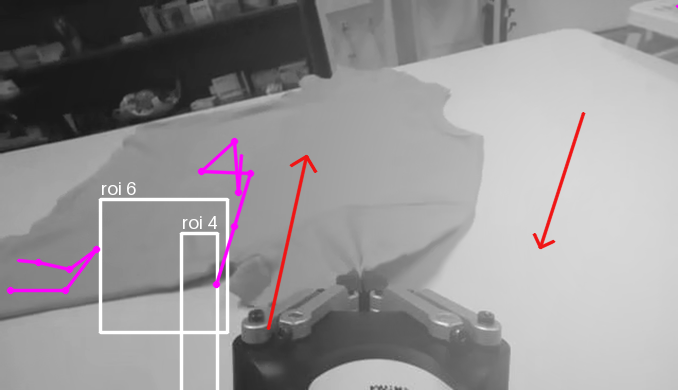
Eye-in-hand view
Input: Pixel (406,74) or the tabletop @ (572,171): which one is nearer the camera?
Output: The tabletop @ (572,171)
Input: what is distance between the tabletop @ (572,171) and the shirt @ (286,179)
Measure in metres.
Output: 0.284 metres
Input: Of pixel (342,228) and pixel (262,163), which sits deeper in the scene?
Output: Pixel (262,163)
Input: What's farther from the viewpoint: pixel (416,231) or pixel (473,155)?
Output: Pixel (473,155)
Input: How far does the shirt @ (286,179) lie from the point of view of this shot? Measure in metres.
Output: 0.402 metres
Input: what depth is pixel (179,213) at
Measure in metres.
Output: 0.394 metres
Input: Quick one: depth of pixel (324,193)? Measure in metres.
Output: 0.362 metres
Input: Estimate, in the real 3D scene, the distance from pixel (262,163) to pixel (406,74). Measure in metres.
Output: 0.282 metres
